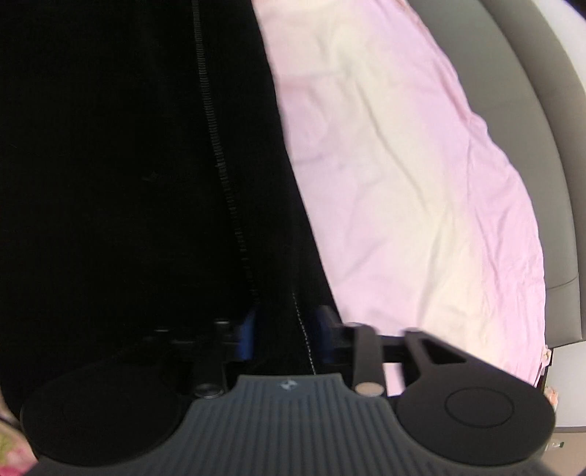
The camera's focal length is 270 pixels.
Identify whichever of the spot at pixel (308, 84) and the spot at pixel (484, 342) lies farther from the camera.
[A] the spot at pixel (484, 342)
[B] the spot at pixel (308, 84)
-> [A] the spot at pixel (484, 342)
What is the distance between the camera and the spot at pixel (166, 77)?
[A] 15 cm
[B] 2 cm
[C] 4 cm
[D] 7 cm
-> [A] 15 cm
Which of these two is further from the camera: the spot at pixel (226, 196), the spot at pixel (449, 204)?
[A] the spot at pixel (226, 196)
[B] the spot at pixel (449, 204)
-> [B] the spot at pixel (449, 204)
distance from camera to the spot at pixel (393, 72)?
[A] 103 cm
[B] 35 cm
[C] 72 cm
[D] 50 cm
-> [B] 35 cm
How far back from the lens is the spot at pixel (281, 98)?
[A] 23 cm
[B] 34 cm
-> [A] 23 cm
